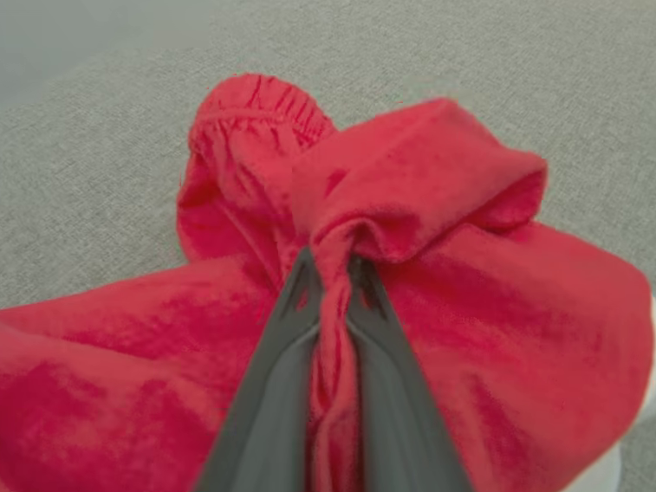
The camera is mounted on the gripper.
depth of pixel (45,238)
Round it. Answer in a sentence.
In this image, the depth of pixel (45,238) is roughly 6 in.
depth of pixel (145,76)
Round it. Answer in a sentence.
In this image, the depth of pixel (145,76) is roughly 9 in.
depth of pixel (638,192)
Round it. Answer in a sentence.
In this image, the depth of pixel (638,192) is roughly 8 in.
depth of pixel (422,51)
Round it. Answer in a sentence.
In this image, the depth of pixel (422,51) is roughly 10 in.
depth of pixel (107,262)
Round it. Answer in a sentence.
In this image, the depth of pixel (107,262) is roughly 6 in.
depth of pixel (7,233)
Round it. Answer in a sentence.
In this image, the depth of pixel (7,233) is roughly 7 in.
